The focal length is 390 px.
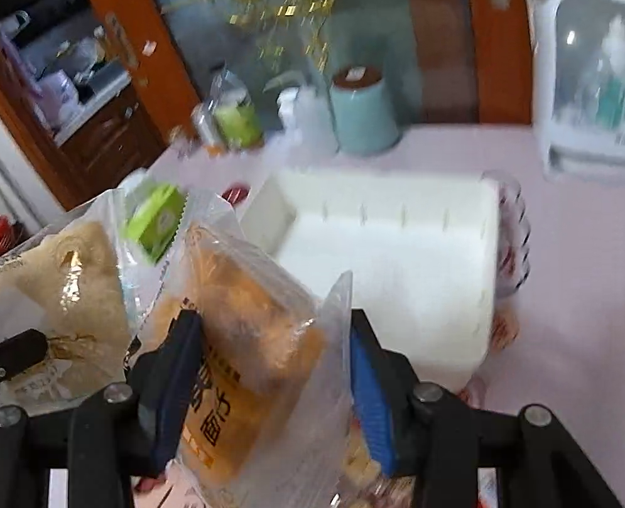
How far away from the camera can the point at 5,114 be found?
0.959 m

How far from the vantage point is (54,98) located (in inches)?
47.40

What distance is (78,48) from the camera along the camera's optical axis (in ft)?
4.403

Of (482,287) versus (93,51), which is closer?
(482,287)

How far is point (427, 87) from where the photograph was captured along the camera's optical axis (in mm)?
664

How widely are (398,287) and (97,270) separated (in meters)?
0.364

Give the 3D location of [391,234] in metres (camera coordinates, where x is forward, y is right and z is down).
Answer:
(0.524, 0.109, -0.026)

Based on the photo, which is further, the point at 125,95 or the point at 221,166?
the point at 125,95

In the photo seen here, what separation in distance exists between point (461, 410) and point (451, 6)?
662 mm

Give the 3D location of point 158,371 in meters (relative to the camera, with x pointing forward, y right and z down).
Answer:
(0.084, -0.036, 0.029)

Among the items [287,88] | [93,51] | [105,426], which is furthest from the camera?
[93,51]

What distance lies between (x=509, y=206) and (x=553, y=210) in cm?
7.0

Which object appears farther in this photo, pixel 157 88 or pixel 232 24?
pixel 157 88

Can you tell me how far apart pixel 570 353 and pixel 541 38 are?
39.0 cm

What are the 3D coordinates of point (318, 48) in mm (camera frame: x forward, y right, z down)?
(644, 19, -381)

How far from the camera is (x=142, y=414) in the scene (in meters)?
0.071

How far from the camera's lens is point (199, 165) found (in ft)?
2.557

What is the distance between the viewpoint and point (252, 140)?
2.418 feet

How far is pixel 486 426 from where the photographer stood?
0.074 meters

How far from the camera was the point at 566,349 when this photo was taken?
35.2 centimetres

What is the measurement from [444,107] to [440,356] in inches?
19.81

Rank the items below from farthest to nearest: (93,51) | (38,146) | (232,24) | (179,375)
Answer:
(93,51) > (38,146) > (232,24) > (179,375)

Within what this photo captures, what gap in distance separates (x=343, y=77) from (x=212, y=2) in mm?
313
